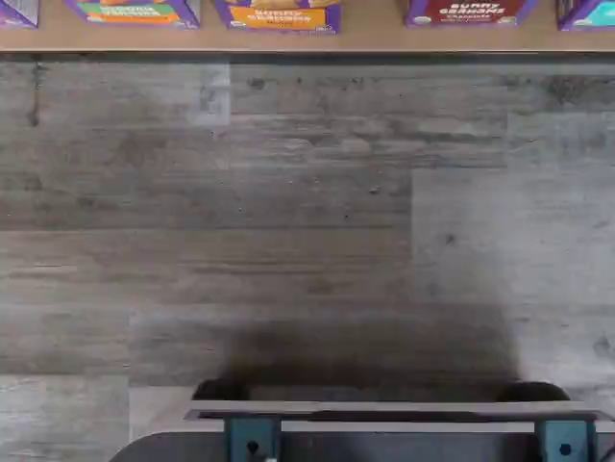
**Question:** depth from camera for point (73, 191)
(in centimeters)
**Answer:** 79.7 cm.

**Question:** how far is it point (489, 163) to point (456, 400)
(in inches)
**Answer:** 12.7 in.

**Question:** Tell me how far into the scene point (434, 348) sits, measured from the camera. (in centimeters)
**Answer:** 78.7 cm.

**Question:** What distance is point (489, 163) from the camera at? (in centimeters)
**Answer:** 78.3 cm.

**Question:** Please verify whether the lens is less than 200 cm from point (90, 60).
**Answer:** Yes.

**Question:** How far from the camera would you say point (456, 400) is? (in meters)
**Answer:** 0.787 m.

